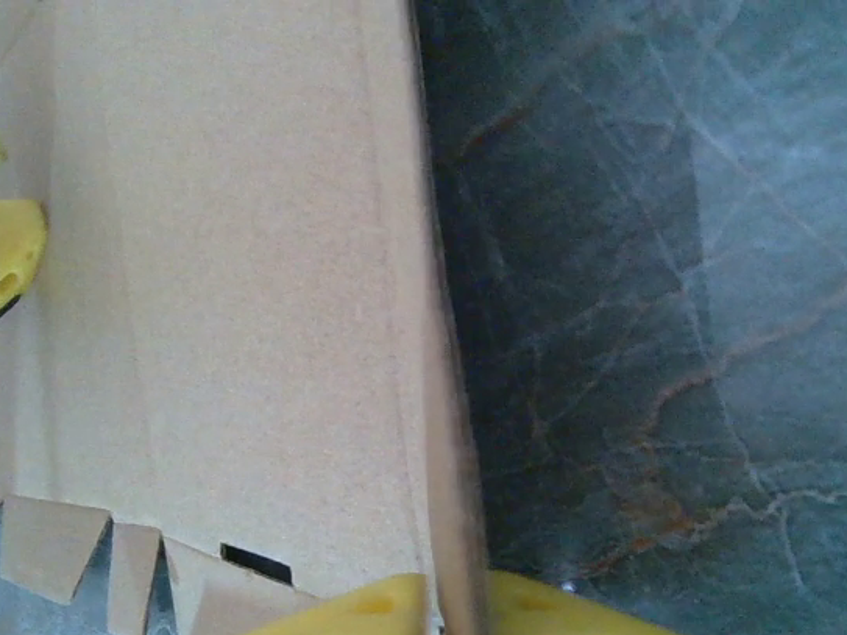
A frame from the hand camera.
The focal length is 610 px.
How much farther forward along the gripper's pointing direction is the paper box @ (244, 312) than the fingertips? Answer: 76 millimetres
is it lined up with the paper box @ (244, 312) within 34 millimetres or not Answer: nope
